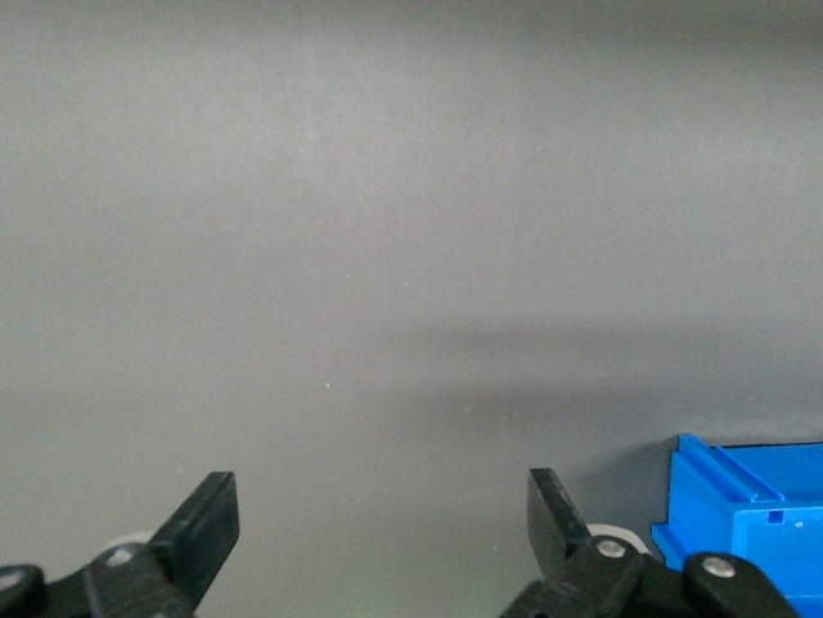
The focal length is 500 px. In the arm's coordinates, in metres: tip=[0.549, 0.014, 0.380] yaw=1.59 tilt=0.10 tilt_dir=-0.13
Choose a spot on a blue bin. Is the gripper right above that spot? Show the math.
Blue bin: pixel (747, 502)
Going straight down, the gripper lands at: (411, 307)
Error right in the picture ≈ 0.310 m
Error up in the picture ≈ -0.167 m
Picture right, in the arm's axes = (cos(yaw), sin(yaw)) = (cos(1.59), sin(1.59)) = (-0.019, 1.000)
Picture up, in the arm's axes = (-sin(yaw), cos(yaw)) = (-1.000, -0.019)
Move = error right × picture right + error up × picture up = 0.310 × (-0.019, 1.000) + (-0.167) × (-1.000, -0.019) = (0.161, 0.313) m
Target = tip + move = (0.549, 0.014) + (0.161, 0.313) = (0.710, 0.327) m
Length of the move = √(0.161² + 0.313²) = 0.352 m
Lined up (within 0.02 m)? 0.352 ≥ 0.02, so no
